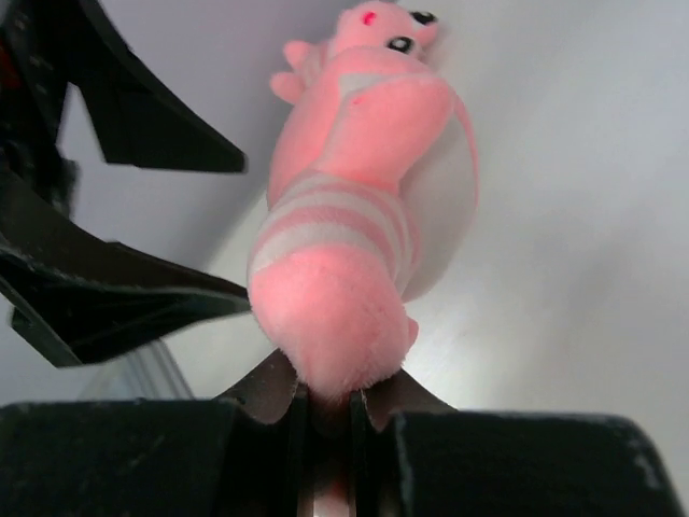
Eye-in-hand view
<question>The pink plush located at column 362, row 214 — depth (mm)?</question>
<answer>~108 millimeters.</answer>
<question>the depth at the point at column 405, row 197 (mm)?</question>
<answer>~132 millimeters.</answer>
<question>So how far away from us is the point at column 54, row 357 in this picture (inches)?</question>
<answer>~6.4 inches.</answer>
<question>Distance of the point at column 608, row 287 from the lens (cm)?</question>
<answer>~31.7 centimeters.</answer>
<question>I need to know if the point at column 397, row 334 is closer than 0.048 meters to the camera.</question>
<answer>No.</answer>
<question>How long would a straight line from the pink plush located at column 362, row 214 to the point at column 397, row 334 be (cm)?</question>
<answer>~3.2 centimeters.</answer>
